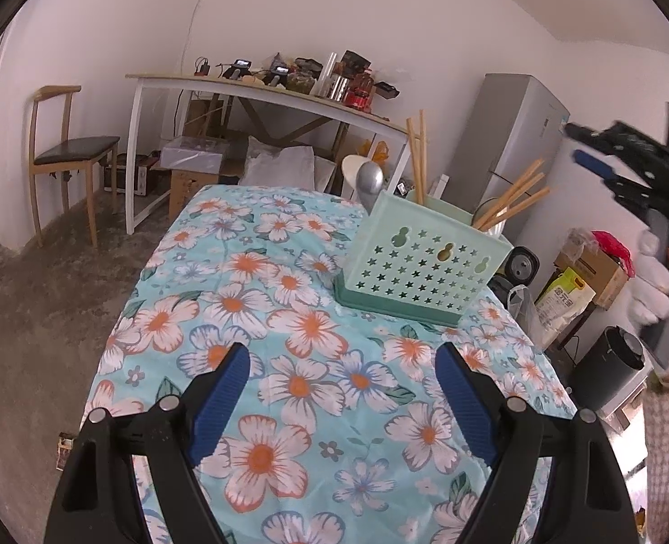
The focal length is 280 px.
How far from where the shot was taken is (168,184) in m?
1.505

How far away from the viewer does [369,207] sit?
282 millimetres

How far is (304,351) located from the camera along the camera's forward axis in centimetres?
23.2

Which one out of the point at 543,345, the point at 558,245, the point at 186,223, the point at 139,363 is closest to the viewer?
the point at 139,363

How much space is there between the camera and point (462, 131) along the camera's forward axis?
6.702 feet

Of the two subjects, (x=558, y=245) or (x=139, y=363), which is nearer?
(x=139, y=363)

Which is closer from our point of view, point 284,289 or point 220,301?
point 220,301

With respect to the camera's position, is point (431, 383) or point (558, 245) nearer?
point (431, 383)

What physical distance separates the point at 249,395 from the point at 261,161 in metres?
1.268

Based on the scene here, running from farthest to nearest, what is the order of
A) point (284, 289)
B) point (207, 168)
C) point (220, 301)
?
point (207, 168)
point (284, 289)
point (220, 301)

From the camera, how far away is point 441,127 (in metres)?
2.026

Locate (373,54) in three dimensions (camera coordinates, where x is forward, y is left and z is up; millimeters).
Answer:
(1649, -292, 1678)

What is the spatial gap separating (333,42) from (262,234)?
2.067 meters

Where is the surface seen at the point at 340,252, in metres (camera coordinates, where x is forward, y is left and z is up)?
(0.397, -0.009, 0.027)

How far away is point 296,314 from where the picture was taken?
254 millimetres

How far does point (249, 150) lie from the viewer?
1.363 metres

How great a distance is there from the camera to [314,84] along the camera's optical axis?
42.92 inches

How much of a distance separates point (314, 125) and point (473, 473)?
190.6cm

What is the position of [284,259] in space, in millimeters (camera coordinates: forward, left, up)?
(333, 60, 16)

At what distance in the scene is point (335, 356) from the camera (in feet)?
0.793

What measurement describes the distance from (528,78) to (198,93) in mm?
2269

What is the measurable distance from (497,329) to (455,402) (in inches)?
14.10

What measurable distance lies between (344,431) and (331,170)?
1505 mm
